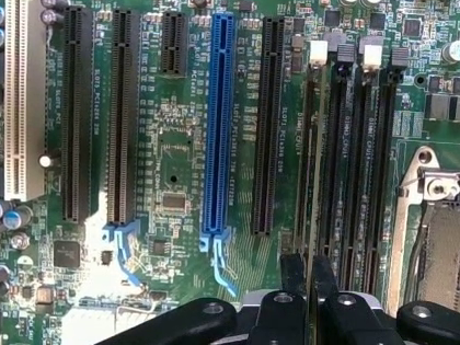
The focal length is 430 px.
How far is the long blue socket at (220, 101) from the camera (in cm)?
17.4
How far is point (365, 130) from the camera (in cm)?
18.0
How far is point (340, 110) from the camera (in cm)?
17.9
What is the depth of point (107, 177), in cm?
18.2
